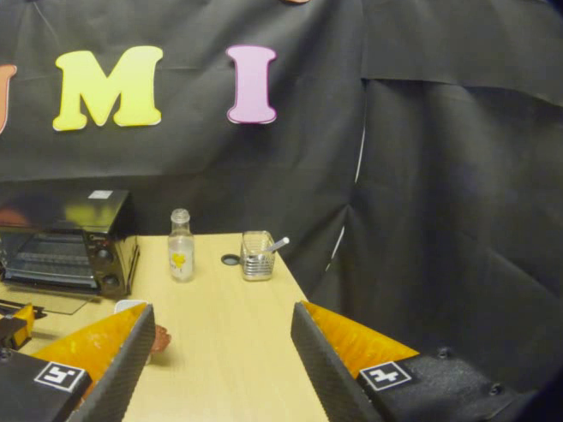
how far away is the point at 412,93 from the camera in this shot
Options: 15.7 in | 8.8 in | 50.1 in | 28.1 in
28.1 in
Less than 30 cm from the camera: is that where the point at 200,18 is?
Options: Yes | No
No
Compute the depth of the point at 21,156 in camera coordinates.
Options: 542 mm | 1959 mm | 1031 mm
542 mm
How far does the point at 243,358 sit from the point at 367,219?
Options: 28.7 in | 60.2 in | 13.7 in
28.7 in
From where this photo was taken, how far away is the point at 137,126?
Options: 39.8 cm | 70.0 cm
70.0 cm
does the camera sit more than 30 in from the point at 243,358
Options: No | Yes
No
